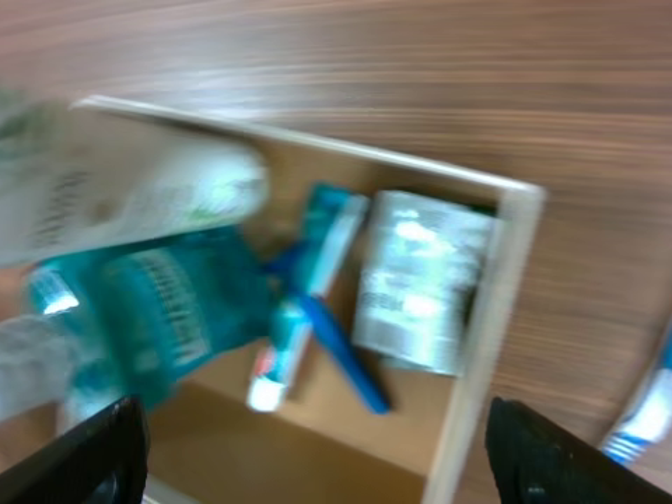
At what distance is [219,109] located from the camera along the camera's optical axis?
0.286 metres

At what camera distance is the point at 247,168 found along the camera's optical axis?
0.232m

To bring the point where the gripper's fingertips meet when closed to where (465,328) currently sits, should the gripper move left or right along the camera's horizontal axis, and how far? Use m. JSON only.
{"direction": "right", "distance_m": 0.065}

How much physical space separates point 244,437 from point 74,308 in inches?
6.25

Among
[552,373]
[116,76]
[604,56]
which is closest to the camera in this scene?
[604,56]

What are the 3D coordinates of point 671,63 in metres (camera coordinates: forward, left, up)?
(0.203, -0.150, 0.084)

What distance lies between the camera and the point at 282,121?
0.272 m

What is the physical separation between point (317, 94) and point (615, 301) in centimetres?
19.2

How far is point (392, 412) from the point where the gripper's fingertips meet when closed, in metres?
0.194

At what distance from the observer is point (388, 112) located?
25.0 centimetres

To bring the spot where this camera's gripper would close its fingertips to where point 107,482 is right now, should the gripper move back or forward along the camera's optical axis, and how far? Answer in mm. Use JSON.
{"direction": "back", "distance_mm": 19}

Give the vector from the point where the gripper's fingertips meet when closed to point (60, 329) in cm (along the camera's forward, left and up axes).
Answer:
(6.7, 9.8, 0.6)

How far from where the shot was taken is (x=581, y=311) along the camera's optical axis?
0.231m

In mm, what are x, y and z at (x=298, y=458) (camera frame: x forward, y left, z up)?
(279, 23, -127)

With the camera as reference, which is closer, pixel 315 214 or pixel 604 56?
pixel 604 56

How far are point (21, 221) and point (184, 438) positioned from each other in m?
0.190

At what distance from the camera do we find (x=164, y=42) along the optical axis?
292 mm

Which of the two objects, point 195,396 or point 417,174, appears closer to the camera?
point 417,174

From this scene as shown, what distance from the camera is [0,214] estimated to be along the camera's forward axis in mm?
133

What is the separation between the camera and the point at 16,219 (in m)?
0.137

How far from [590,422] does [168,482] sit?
0.757 feet

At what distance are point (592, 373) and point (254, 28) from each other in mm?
269

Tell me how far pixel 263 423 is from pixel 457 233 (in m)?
0.182

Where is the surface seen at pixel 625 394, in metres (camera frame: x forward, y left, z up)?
(0.230, -0.146, -0.072)

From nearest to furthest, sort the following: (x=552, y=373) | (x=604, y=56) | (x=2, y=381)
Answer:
(x=2, y=381), (x=604, y=56), (x=552, y=373)

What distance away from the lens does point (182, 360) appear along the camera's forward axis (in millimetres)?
206
